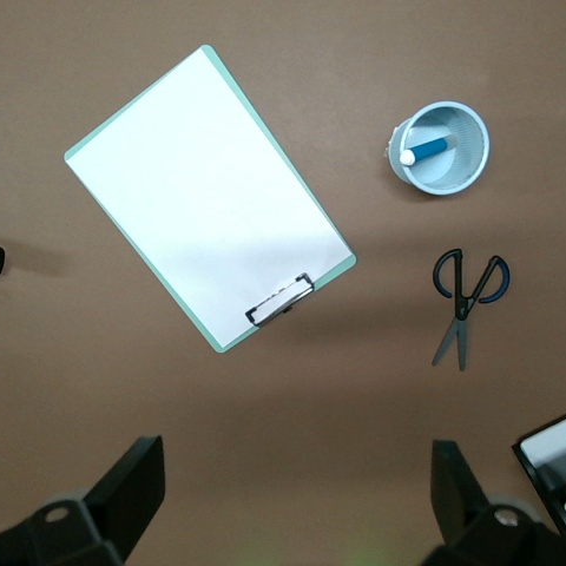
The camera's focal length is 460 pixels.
The horizontal and vertical correction to target the marker is 12.0 cm to the right and 16.7 cm up.
The along-axis distance from the fingertips to the marker works out to 33.8 cm.
